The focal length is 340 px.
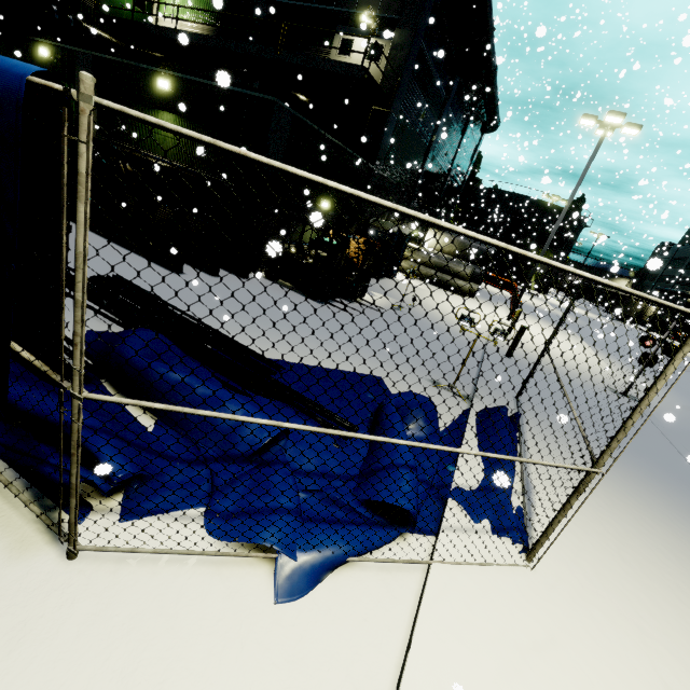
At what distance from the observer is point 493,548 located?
3891 millimetres

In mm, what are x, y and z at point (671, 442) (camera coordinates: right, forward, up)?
(8523, 9016, -2550)

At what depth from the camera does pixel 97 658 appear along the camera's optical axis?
221 centimetres

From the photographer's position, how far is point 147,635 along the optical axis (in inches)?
94.5

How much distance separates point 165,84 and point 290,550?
13.9 m

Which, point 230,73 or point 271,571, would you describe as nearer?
point 271,571

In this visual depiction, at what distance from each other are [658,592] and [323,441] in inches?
170

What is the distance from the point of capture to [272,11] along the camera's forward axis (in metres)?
11.1

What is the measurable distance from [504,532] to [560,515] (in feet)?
2.34

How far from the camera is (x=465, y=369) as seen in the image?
9.74m

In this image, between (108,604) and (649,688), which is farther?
(649,688)

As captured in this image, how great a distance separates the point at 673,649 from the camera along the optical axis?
11.2 feet

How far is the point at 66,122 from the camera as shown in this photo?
1606 millimetres

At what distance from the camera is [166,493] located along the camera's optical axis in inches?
134

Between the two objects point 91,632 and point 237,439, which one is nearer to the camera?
point 91,632

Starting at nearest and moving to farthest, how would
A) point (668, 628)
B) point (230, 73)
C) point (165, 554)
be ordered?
point (165, 554) < point (668, 628) < point (230, 73)

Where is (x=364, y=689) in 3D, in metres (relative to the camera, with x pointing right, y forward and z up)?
(0.14, 2.50, -2.50)

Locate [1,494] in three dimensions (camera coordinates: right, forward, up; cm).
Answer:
(-292, 294, -127)

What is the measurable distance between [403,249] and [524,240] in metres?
40.0

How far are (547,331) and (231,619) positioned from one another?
70.9 feet

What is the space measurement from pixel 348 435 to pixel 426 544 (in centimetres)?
216

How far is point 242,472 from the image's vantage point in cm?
365

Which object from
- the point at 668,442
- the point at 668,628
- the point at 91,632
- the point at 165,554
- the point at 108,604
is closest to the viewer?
the point at 91,632
